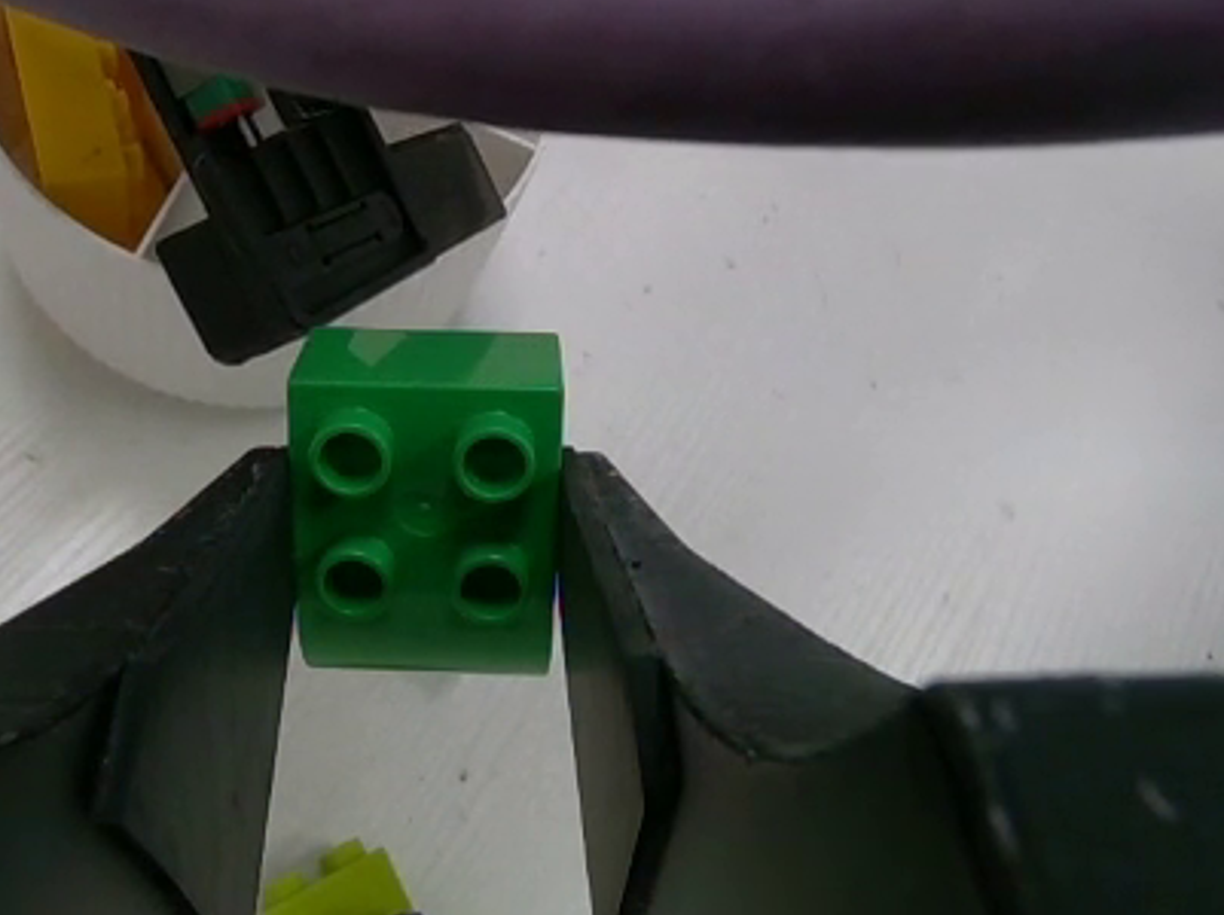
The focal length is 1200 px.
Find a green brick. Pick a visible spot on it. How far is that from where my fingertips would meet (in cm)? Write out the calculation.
Where the fingertips would meet: at (422, 476), depth ≈ 14.9 cm
Green brick: at (431, 428), depth ≈ 13.6 cm
Forward = object depth − fingertip depth = 13.6 − 14.9 = -1.3 cm
Right of the fingertips ≈ 0.2 cm
Down from the fingertips ≈ -0.7 cm
Distance = √(forward² + right² + down²) = √((-1.3)² + 0.2² + (-0.7)²) = 1.5 cm
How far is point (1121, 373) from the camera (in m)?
0.44
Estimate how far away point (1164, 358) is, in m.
0.45
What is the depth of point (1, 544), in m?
0.32
